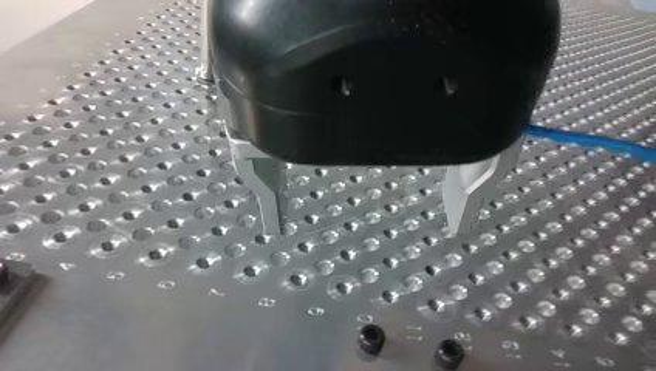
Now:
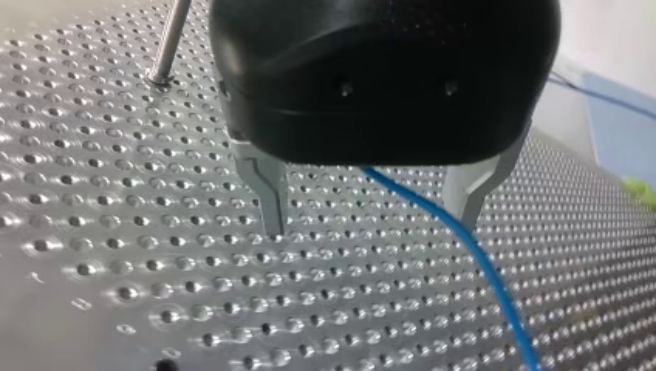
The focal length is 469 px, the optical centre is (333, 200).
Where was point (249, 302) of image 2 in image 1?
[402, 252]
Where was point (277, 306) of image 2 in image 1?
[428, 248]
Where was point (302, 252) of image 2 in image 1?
[420, 191]
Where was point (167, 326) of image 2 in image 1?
[347, 297]
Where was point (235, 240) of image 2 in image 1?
[358, 200]
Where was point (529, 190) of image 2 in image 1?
[591, 58]
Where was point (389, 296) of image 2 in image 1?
[519, 204]
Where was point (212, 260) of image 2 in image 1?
[348, 225]
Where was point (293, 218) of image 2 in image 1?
hidden
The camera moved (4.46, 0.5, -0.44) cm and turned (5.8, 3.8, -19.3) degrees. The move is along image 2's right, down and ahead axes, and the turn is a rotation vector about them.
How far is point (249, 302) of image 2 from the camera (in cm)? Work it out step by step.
In image 1: (402, 252)
Lens distortion: small
Corrected for the turn = (402, 252) rotated by (-5.8, -3.8, 19.3) degrees = (343, 315)
Parallax in x = 343 - 249 = 94 px
Pixels from centre = 343 - 333 = 10 px
Depth = (focal length * move right - pixels from centre * move ahead) / parallax = (469 * 4.46 - 10 * (-0.44)) / 94 = (2091.74 - (-4.4)) / 94 = 2096.14 / 94 = 22.3 cm
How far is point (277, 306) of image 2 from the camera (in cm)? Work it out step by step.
In image 1: (428, 248)
Lens distortion: small
Corrected for the turn = (428, 248) rotated by (-5.8, -3.8, 19.3) degrees = (369, 319)
Parallax in x = 369 - 277 = 92 px
Pixels from centre = 369 - 333 = 36 px
Depth = (focal length * move right - pixels from centre * move ahead) / parallax = (469 * 4.46 - 36 * (-0.44)) / 92 = (2091.74 - (-15.84)) / 92 = 2107.58 / 92 = 22.9 cm
